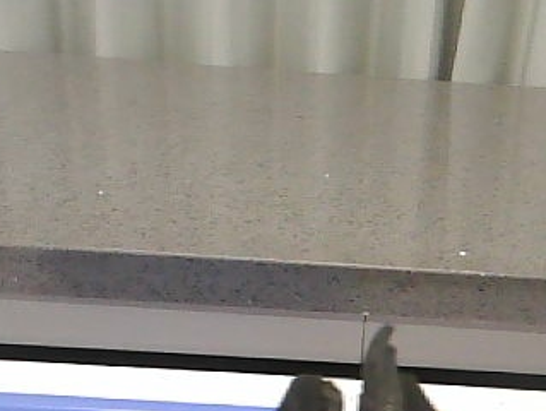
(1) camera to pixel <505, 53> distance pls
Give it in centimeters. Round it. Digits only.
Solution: 115
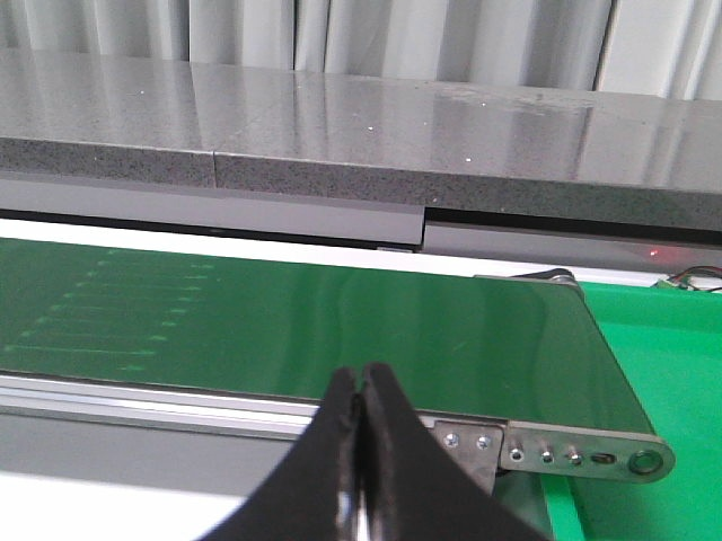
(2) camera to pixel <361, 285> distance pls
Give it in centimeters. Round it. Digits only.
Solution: 39
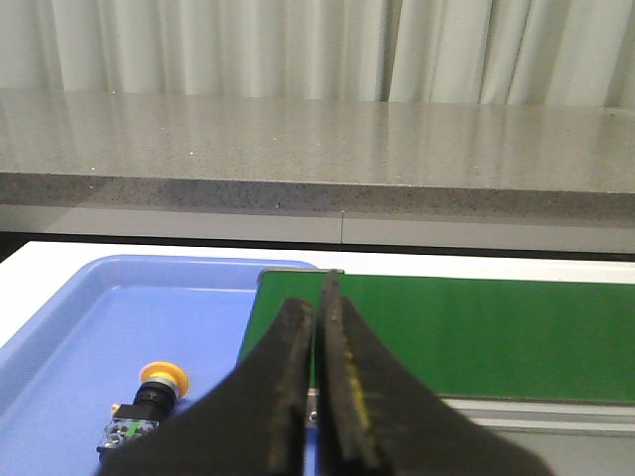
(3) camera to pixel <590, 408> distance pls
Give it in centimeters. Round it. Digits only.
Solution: 31
